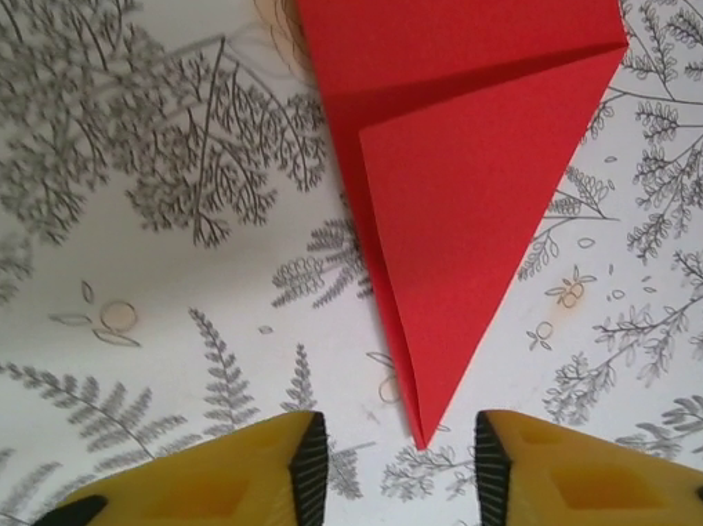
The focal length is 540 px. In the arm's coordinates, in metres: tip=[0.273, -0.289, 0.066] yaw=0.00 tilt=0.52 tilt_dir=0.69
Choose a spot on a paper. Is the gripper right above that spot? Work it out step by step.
Paper: at (456, 152)
Spot straight below the gripper: (318, 345)
Gap right in the picture ≈ 0.039 m
Gap up in the picture ≈ 0.050 m
Picture right, in the arm's axes = (cos(yaw), sin(yaw)) = (cos(0.00), sin(0.00)) = (1.000, 0.000)
Picture up, in the arm's axes = (-sin(yaw), cos(yaw)) = (0.000, 1.000)
Move = gap right × picture right + gap up × picture up = 0.039 × (1.000, 0.000) + 0.050 × (0.000, 1.000) = (0.039, 0.050) m
New position = tip + move = (0.273, -0.289) + (0.039, 0.050) = (0.312, -0.239) m
Distance to move = √(0.039² + 0.050²) = 0.063 m
Lined up (within 0.02 m)? 0.063 ≥ 0.02, so no
